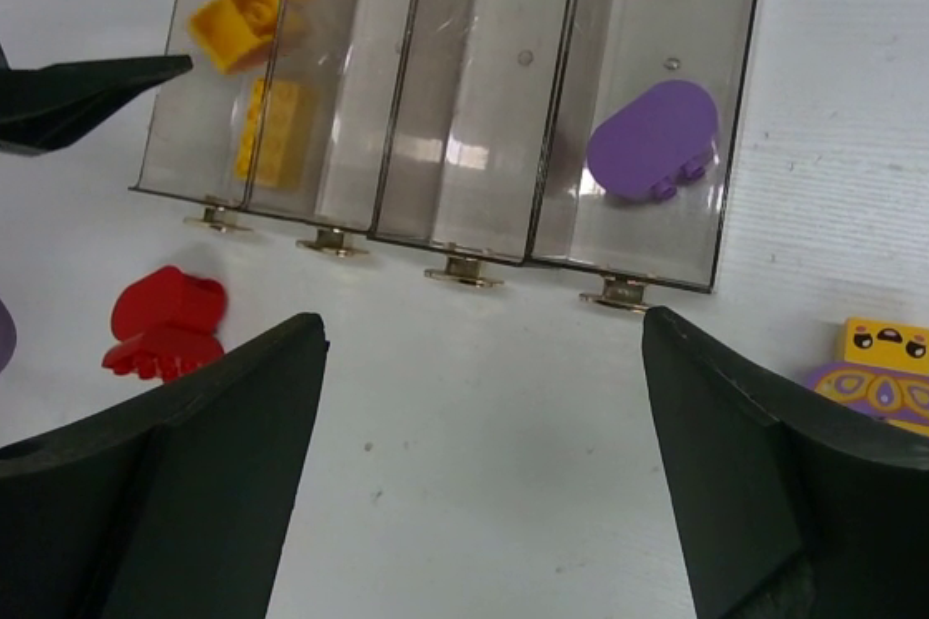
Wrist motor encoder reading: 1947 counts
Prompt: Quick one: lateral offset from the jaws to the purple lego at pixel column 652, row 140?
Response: 2.9 inches to the right.

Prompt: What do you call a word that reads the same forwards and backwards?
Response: A word that reads the same both ways is called a palindrome.

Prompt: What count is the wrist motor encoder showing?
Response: The wrist motor encoder is showing 1947 counts.

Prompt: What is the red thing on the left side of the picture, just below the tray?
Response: It looks like a couple of red toy building blocks.

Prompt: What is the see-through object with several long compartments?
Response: It is a clear plastic divided tray.

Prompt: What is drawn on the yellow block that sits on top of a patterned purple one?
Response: A cartoon face

